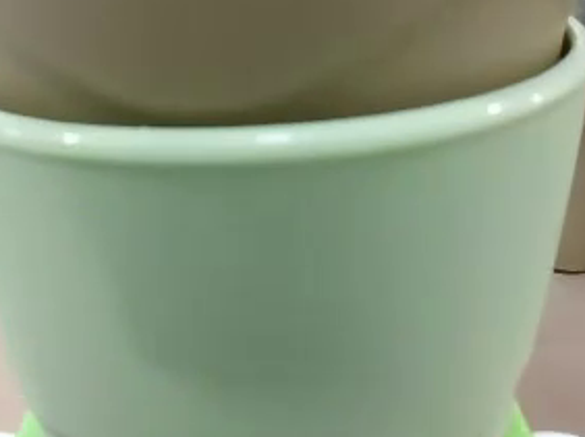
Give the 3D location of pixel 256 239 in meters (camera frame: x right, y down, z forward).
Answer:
(-0.003, 0.002, 0.061)

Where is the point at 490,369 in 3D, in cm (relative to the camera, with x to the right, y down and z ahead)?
(2.2, 1.7, 8.2)

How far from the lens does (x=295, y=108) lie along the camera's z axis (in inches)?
2.39

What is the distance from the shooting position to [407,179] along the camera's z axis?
60 millimetres

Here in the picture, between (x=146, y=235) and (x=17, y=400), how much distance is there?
0.446 metres

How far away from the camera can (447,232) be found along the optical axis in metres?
0.065

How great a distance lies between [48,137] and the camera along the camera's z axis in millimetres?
60

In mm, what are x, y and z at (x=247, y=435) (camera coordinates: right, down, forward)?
(-4, 22, 75)

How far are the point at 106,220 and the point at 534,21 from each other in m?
0.043

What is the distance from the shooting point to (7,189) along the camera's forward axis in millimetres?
65

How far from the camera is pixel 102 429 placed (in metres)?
0.079

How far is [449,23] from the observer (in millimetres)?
60

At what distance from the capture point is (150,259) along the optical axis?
0.063 metres

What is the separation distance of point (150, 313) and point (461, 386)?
35 millimetres

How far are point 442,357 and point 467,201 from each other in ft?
0.061

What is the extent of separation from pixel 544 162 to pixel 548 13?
0.014 m

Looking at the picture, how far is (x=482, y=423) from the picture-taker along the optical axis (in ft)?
0.285
